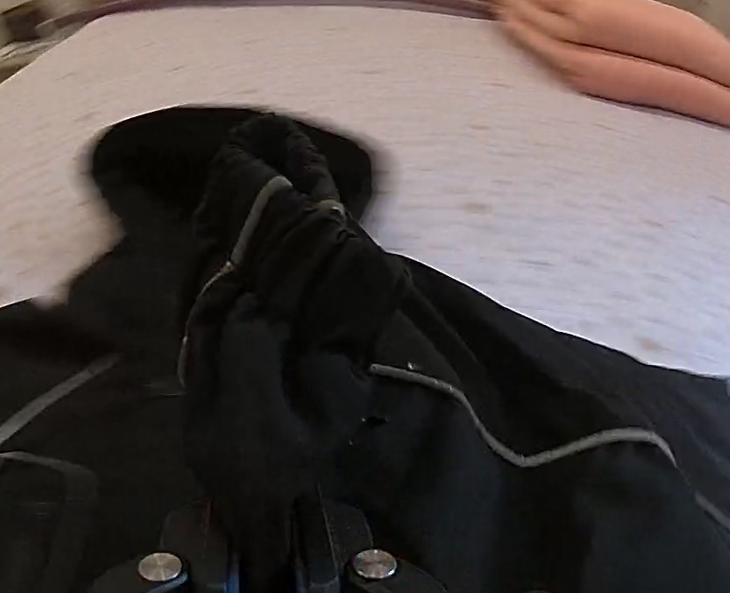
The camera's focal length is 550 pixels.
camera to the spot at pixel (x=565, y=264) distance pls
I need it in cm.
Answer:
~55.0 cm
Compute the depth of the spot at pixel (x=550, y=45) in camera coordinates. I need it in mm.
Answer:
~1007 mm
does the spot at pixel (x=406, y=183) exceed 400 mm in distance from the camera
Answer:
yes
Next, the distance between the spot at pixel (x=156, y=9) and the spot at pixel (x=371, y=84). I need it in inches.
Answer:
~34.3 in
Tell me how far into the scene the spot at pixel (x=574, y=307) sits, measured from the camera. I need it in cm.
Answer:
~49.9 cm
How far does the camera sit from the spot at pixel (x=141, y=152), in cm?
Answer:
~47.0 cm
